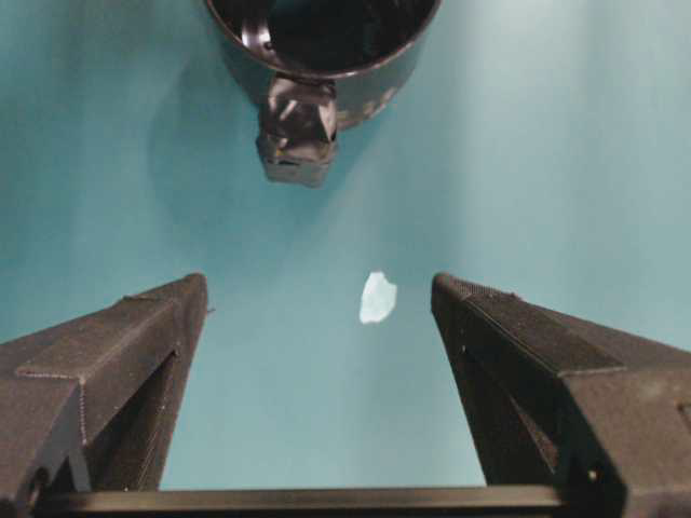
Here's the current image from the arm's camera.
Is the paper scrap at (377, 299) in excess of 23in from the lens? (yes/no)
No.
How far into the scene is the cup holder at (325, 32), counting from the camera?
9.9in.
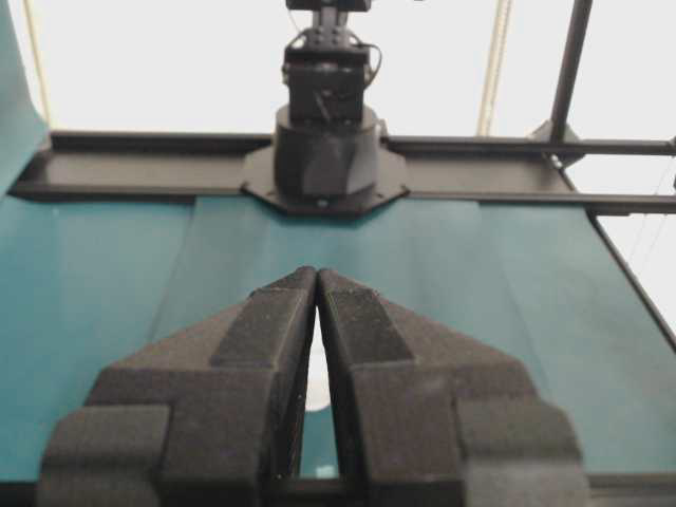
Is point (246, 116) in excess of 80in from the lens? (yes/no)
No.
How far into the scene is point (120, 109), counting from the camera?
42.0in.
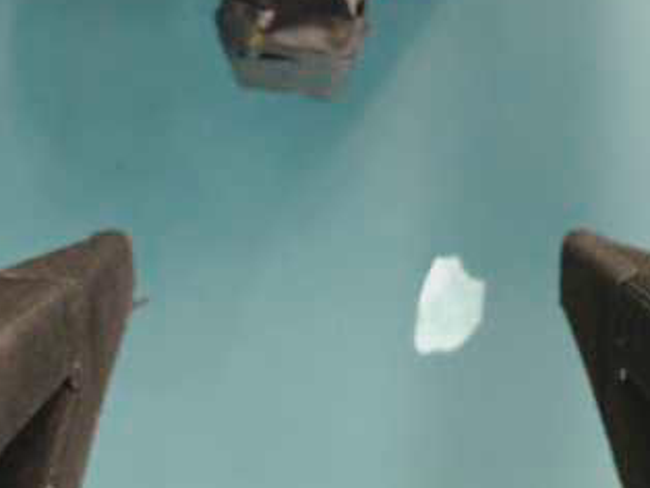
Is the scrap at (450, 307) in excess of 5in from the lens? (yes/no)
Yes.
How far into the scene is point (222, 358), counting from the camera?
9.9in.
